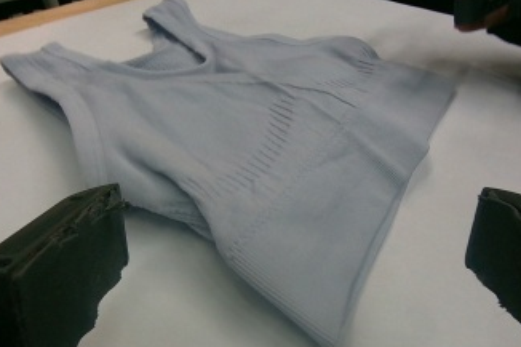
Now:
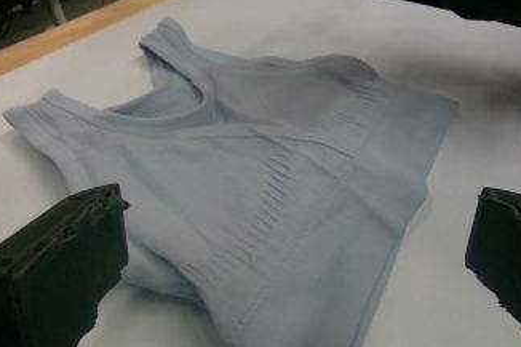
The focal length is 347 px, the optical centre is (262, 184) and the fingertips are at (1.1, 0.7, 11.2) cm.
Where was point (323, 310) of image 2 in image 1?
[326, 241]
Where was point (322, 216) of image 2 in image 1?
[325, 157]
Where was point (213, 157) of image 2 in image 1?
[215, 99]
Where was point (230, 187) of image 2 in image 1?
[233, 125]
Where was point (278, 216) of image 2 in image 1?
[281, 152]
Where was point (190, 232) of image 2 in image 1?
[191, 159]
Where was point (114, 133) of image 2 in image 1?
[115, 74]
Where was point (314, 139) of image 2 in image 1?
[318, 88]
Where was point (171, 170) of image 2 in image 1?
[173, 106]
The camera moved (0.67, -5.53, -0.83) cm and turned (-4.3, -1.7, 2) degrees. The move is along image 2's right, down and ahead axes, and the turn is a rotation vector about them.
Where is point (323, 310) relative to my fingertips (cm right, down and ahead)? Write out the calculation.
Same point in image 1: (326, 241)
Lens distortion: small
Without the rotation = (326, 241) rotated by (4.3, 1.7, -2) degrees = (338, 212)
Disparity in y = 212 − 310 = -98 px
Pixels from centre = 212 − 184 = 28 px
Depth = (focal length × move down − pixels from centre × move ahead) ÷ disparity = (347 × (-5.53) − 28 × (-0.83)) ÷ (-98) = (-1918.91 − (-23.24)) ÷ (-98) = -1895.67 ÷ (-98) = 19.3 cm
Right of the camera = (x − centre x) × depth ÷ focal length = (323 − 262) × 19.3 ÷ 347 = 3.4 cm
Down from the camera = (y − centre y) × depth ÷ focal length = (310 − 184) × 19.3 ÷ 347 = 7.0 cm
Offset = (right, down, depth) − fingertips = (3.4, 7.0, 19.3) − (1.1, 0.7, 11.2) = (2.3, 6.3, 8.1) cm
Between the fingers? no
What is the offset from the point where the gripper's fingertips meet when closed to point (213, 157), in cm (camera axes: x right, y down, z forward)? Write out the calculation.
Same point in image 1: (215, 99)
Lens distortion: small
Without the rotation = (215, 99) rotated by (4.3, 1.7, -2) degrees = (221, 73)
Disparity in y = 73 − 157 = -84 px
Pixels from centre = 73 − 184 = -111 px
Depth = (focal length × move down − pixels from centre × move ahead) ÷ disparity = (347 × (-5.53) − (-111) × (-0.83)) ÷ (-84) = (-1918.91 − 92.13) ÷ (-84) = -2011.04 ÷ (-84) = 23.9 cm
Right of the camera = (x − centre x) × depth ÷ focal length = (213 − 262) × 23.9 ÷ 347 = -3.4 cm
Down from the camera = (y − centre y) × depth ÷ focal length = (157 − 184) × 23.9 ÷ 347 = -1.9 cm
Offset = (right, down, depth) − fingertips = (-3.4, -1.9, 23.9) − (1.1, 0.7, 11.2) = (-4.5, -2.6, 12.7) cm
Between the fingers? no
